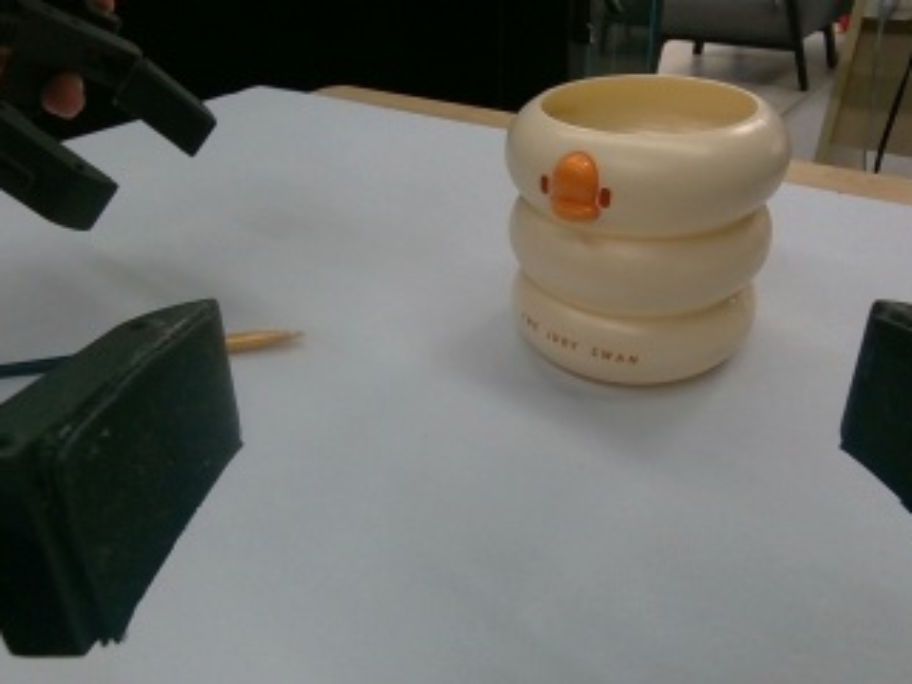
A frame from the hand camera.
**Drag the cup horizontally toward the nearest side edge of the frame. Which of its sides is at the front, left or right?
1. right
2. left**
1

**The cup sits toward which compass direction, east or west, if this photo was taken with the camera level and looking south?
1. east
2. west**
2

